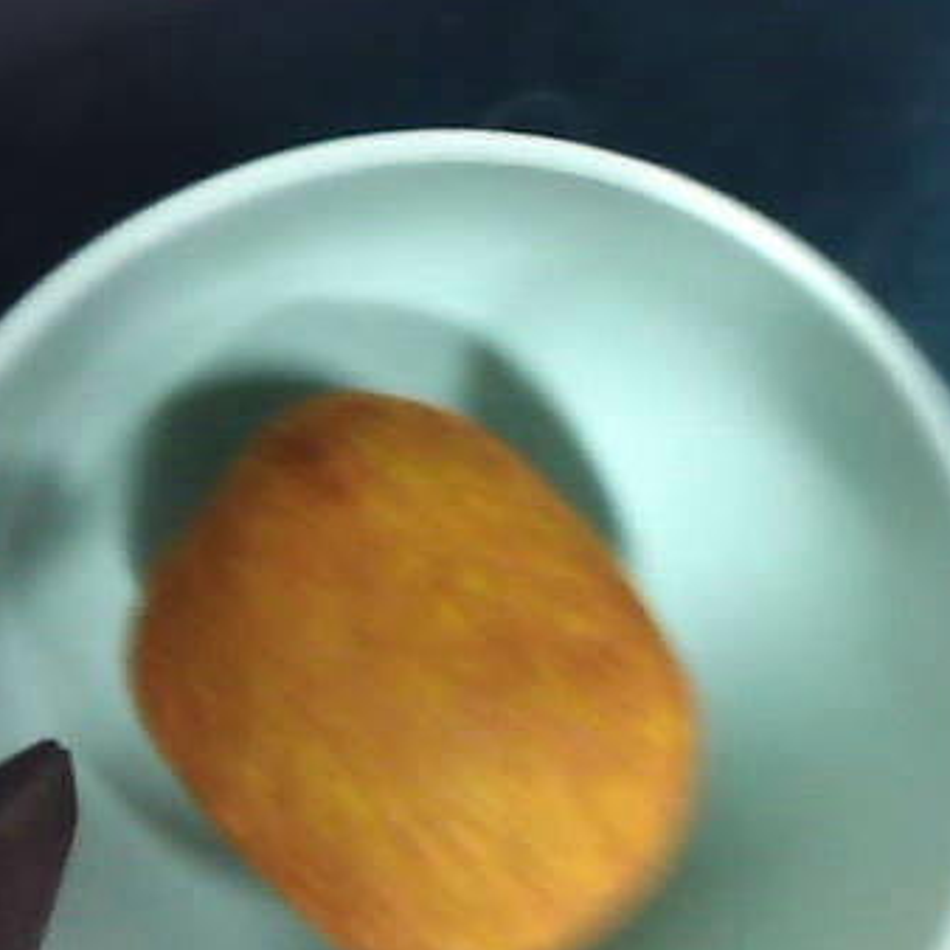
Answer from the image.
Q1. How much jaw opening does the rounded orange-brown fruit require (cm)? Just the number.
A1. 7.0

